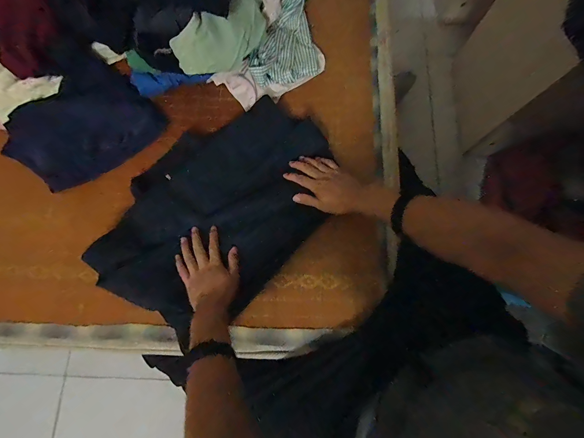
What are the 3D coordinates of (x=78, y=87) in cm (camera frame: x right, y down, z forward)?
(-53.5, -33.1, 68.5)

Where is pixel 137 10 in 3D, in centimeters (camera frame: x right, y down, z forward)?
(-29.1, -39.3, 51.3)

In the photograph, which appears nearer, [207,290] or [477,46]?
[207,290]

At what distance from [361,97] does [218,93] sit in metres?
0.366

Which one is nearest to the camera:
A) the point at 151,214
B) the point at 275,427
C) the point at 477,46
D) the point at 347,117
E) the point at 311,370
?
the point at 275,427

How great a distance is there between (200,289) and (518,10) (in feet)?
4.040

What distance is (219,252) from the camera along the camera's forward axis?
56.2 cm

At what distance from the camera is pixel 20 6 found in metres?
0.620

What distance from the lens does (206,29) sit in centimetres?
51.9

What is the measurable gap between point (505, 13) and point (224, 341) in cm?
128.0

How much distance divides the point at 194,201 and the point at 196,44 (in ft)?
1.010

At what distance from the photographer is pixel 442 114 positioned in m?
1.134

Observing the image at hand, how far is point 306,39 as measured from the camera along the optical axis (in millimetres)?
709

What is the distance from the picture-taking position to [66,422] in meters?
0.829

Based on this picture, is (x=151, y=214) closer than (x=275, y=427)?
No

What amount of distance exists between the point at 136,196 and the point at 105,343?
1.039ft

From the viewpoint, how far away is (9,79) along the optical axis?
26.05 inches

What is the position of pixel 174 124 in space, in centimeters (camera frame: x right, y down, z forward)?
(-31.1, -25.0, 72.1)

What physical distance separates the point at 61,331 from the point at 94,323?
66 millimetres

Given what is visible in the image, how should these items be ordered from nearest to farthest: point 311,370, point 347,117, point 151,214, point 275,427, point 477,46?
point 275,427, point 311,370, point 151,214, point 347,117, point 477,46

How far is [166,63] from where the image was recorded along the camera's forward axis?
577 millimetres

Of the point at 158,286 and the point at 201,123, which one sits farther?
the point at 201,123

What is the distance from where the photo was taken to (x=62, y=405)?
2.744ft
